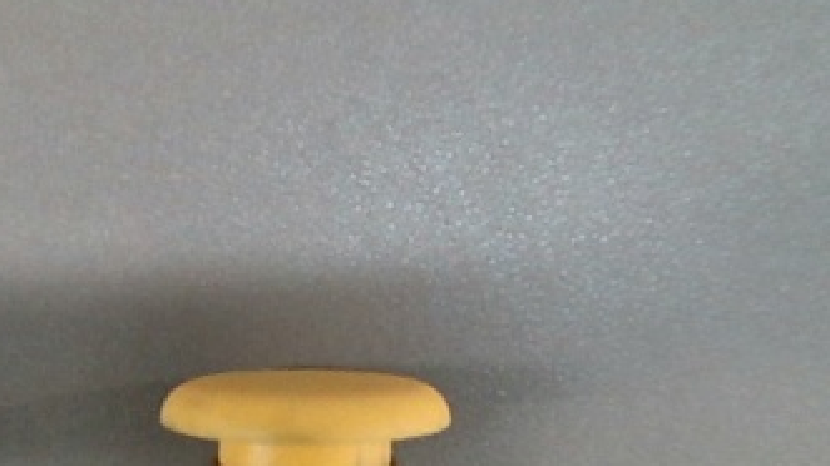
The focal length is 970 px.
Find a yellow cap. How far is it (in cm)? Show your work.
Position in the image: (284, 427)
Endpoints: (171, 429), (442, 429)
Size in the image = 442 − 171 = 271 px
True size ≈ 3.8 cm
Distance = focal length × true size ÷ size in the image = 970 × 3.8 ÷ 271 = 13.6 cm
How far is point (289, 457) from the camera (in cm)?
13.1
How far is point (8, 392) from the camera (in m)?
0.15
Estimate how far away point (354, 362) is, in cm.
15.3
